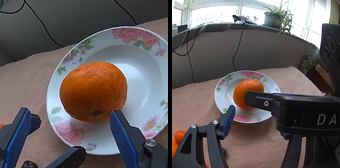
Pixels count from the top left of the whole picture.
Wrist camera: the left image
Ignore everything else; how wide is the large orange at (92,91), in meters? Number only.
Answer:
0.073
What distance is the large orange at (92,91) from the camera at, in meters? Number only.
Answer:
0.145
